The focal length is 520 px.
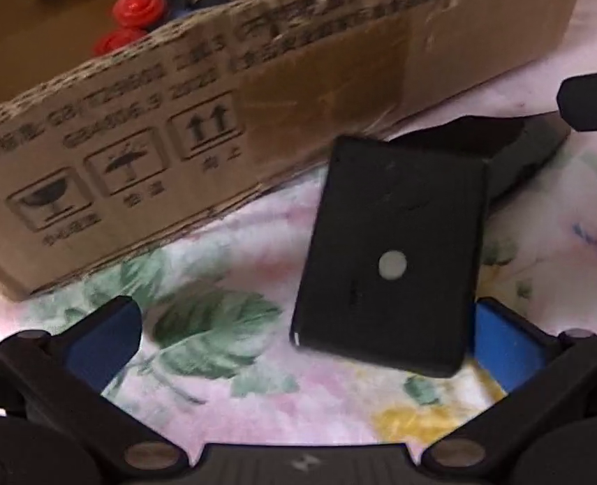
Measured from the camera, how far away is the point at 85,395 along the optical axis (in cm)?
7.7

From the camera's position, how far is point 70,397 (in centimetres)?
7.6

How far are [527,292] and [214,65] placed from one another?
119mm

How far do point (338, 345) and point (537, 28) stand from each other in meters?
0.14

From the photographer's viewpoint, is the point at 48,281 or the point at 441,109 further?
the point at 441,109

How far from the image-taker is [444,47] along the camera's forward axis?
0.16 meters

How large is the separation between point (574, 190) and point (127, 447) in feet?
0.57

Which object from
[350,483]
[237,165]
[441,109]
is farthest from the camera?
[441,109]

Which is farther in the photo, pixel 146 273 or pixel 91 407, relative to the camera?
pixel 146 273

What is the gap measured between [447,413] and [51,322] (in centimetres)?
12.8

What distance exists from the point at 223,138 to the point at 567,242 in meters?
0.12

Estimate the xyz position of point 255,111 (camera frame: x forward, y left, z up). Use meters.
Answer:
(0.143, 0.012, 0.037)

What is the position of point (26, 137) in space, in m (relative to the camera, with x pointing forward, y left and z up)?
(0.108, 0.064, 0.023)

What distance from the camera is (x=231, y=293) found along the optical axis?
0.16 metres

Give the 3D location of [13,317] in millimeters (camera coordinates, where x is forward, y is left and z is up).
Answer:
(159, 97, -28)

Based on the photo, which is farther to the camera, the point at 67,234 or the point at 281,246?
the point at 281,246

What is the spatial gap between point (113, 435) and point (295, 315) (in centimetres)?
8.3

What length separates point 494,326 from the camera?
0.13m

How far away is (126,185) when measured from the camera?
0.462 ft

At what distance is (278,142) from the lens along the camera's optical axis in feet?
0.52

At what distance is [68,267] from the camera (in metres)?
0.16

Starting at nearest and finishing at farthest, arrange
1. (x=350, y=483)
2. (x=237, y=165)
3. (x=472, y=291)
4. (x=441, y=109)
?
(x=350, y=483), (x=472, y=291), (x=237, y=165), (x=441, y=109)

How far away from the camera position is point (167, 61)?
0.369 feet
